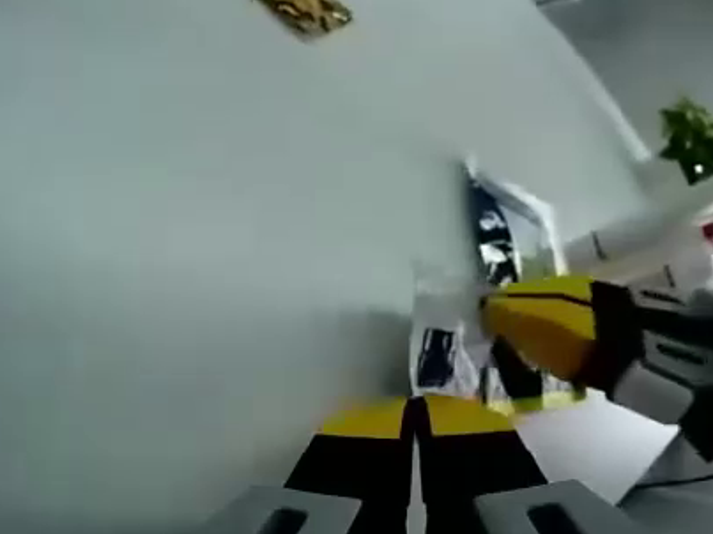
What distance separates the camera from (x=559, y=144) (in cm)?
38.5

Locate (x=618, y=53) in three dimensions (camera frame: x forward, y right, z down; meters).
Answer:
(1.930, 1.902, -1.564)

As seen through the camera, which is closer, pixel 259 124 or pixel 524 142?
pixel 259 124

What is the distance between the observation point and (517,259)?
0.730 ft

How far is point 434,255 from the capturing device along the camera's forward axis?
185 mm

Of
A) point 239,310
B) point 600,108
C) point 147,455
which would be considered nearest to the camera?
point 147,455

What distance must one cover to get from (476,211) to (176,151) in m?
0.167

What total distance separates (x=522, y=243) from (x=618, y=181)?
500mm

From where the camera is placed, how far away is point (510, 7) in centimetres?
56.2

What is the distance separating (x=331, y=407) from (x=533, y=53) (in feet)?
2.044

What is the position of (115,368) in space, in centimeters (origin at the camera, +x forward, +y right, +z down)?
(9.2, -7.2, 3.1)

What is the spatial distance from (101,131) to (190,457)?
11.3cm

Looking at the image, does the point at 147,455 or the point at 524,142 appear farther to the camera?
the point at 524,142

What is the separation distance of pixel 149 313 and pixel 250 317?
0.035 m

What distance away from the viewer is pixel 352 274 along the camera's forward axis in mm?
153

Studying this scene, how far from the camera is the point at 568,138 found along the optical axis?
0.421 metres

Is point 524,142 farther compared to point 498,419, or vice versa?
point 524,142

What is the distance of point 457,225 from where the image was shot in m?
0.204

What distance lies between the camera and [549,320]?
0.426 ft

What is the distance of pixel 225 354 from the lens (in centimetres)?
11.4

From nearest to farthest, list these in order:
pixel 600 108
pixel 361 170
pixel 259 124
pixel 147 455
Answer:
pixel 147 455
pixel 259 124
pixel 361 170
pixel 600 108

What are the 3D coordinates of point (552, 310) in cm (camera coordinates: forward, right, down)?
(13.4, 7.7, 1.9)

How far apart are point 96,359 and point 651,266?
0.322 metres
